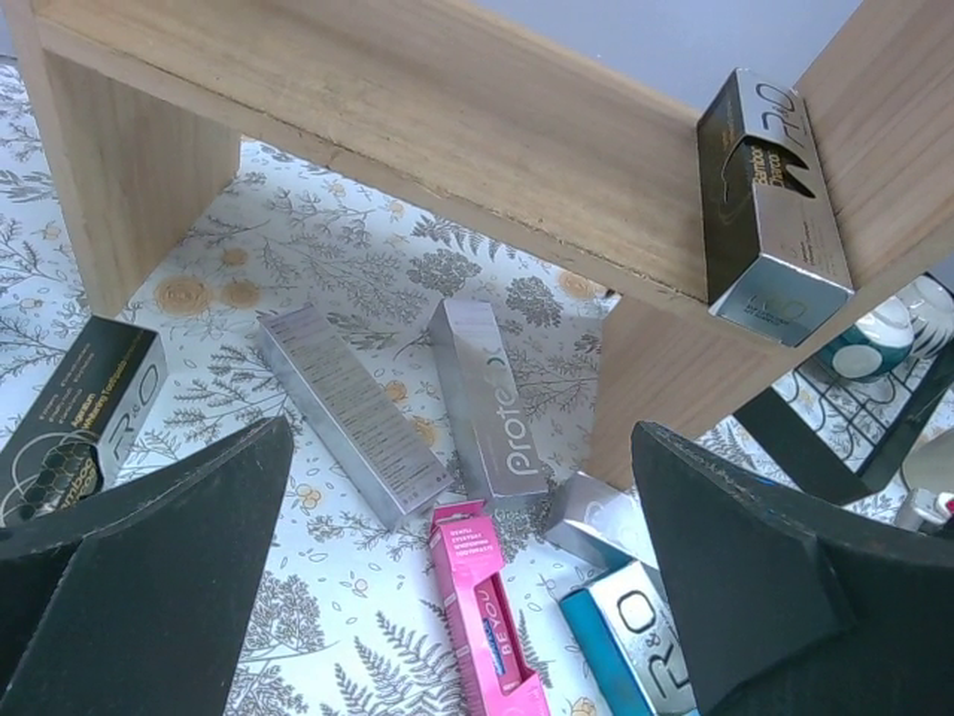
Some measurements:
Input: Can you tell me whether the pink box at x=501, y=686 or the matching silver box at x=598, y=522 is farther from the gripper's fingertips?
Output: matching silver box
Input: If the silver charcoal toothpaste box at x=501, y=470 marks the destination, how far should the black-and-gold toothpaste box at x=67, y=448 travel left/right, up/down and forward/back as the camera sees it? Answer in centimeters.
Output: right 23.6, down 2.8 and forward 9.1
